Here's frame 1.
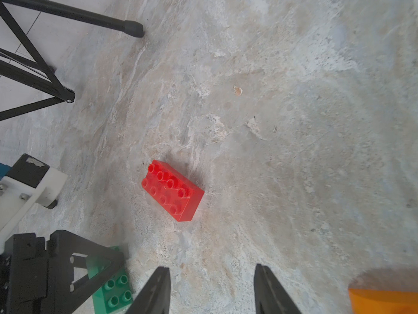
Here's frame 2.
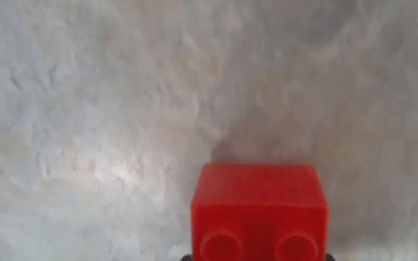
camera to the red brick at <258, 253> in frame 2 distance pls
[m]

0.076 m.

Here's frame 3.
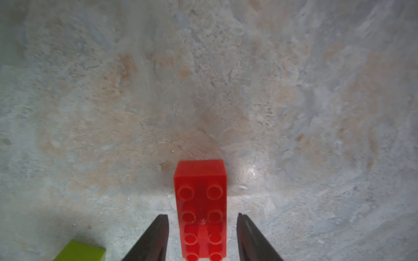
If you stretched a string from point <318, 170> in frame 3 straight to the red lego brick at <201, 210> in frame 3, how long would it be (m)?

0.083 m.

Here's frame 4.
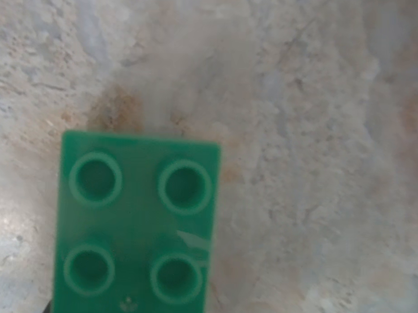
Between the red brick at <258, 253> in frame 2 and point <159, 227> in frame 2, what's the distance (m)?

0.044 m.

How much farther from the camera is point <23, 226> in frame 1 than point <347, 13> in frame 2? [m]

0.347 m.

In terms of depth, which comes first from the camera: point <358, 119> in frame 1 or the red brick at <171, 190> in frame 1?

Point <358, 119> in frame 1.

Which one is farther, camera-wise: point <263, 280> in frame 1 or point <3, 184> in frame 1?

Point <3, 184> in frame 1.

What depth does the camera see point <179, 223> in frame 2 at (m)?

0.108 m.

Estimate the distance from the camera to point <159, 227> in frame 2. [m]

0.110 m.

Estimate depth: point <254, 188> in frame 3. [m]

0.104 m.

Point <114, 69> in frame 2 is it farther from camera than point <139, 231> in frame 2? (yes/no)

No.

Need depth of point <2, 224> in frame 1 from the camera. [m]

0.188 m.

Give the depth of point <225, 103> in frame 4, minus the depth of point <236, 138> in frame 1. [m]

-0.102 m.

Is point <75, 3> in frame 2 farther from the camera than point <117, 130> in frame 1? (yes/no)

No.

